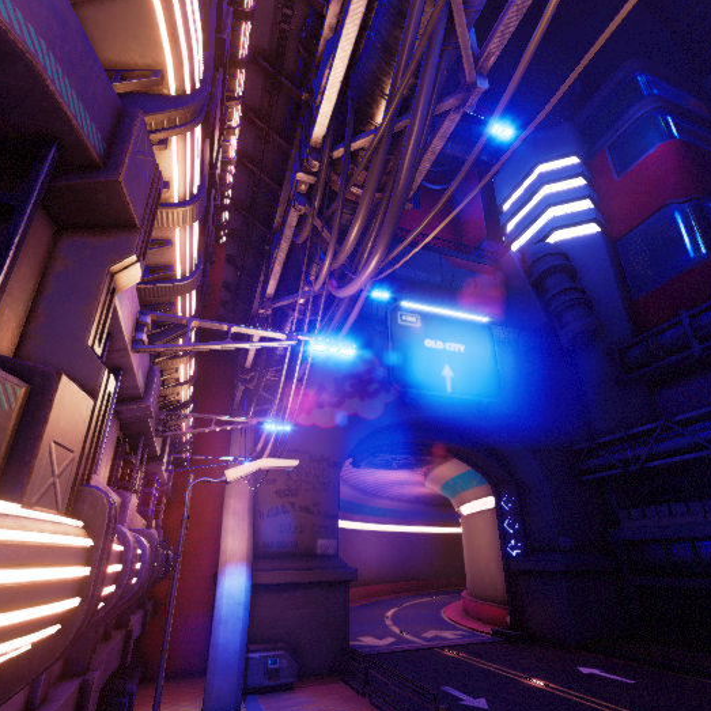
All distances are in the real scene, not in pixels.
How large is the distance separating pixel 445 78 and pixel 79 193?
18.2ft

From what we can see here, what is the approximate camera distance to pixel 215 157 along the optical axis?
667 inches

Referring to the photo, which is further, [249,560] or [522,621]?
[522,621]

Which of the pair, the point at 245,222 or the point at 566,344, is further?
the point at 566,344

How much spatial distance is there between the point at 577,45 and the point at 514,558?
63394 millimetres

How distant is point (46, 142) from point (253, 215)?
11824 millimetres

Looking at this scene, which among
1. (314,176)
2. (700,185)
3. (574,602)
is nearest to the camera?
(314,176)

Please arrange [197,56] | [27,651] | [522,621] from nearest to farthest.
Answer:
1. [27,651]
2. [197,56]
3. [522,621]

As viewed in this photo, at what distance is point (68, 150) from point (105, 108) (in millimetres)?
474

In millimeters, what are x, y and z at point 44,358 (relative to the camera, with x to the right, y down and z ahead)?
(-2136, 20, 3123)

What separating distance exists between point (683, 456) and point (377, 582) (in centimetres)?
4370

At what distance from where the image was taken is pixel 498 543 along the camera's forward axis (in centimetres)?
3056

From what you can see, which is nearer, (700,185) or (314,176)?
(314,176)

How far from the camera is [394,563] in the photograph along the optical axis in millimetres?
58675

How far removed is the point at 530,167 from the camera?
39115mm

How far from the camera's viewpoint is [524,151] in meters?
40.4

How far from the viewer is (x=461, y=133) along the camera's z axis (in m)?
45.3

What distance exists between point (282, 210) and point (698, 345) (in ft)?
81.9

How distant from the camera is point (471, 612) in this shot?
33364mm

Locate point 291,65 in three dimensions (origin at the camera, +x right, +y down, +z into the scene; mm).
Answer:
(-1501, -6950, 10555)

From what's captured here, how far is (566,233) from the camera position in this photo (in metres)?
35.1

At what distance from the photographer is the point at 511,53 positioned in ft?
206

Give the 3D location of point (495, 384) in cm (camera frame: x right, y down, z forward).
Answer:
(888, 180, 2694)
